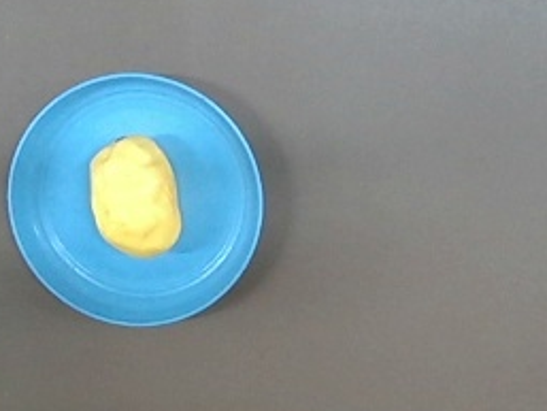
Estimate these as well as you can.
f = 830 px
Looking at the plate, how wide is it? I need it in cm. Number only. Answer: 19.7
